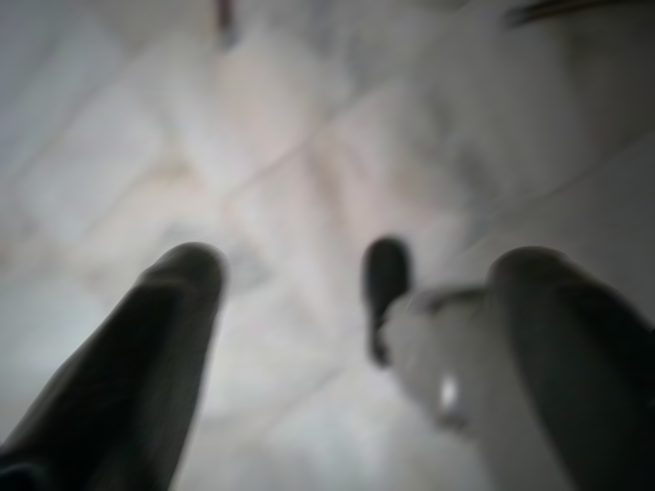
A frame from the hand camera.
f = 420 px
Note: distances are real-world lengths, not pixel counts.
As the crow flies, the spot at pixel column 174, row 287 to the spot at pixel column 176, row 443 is 27 millimetres.
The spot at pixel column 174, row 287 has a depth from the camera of 76 millimetres.
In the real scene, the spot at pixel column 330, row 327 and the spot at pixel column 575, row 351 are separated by 502 millimetres, point to point.
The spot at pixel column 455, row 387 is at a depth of 212 millimetres.
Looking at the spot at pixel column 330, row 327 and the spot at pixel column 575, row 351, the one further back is the spot at pixel column 330, row 327.
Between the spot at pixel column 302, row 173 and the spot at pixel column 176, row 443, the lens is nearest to the spot at pixel column 176, row 443.
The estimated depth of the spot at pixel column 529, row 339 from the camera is 83 millimetres.
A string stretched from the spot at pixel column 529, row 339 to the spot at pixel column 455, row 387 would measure 142 millimetres.
